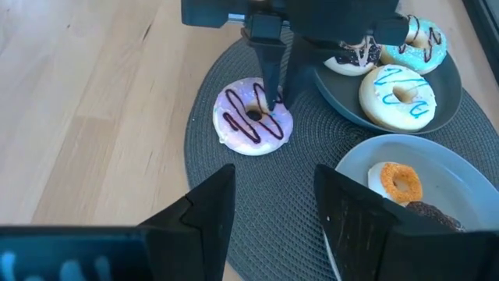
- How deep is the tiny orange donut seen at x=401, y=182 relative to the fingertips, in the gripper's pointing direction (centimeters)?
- Approx. 11.5 cm.
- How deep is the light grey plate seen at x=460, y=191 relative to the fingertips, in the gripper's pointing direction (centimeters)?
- Approx. 13.0 cm.
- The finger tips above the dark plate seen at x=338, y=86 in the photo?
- No.
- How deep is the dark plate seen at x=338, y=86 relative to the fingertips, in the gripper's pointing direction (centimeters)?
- Approx. 20.7 cm.
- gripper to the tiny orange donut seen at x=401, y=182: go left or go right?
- Easy: right.
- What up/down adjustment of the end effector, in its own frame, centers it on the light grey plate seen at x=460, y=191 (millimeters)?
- You'd move 87 mm down.
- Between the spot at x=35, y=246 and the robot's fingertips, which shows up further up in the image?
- The robot's fingertips are further up in the image.
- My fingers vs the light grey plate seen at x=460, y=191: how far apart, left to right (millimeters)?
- Something like 209 mm right.
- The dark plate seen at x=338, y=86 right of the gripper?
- yes
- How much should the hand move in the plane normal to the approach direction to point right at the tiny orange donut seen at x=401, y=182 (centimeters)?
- Go 13.4 cm right and 6.6 cm down.
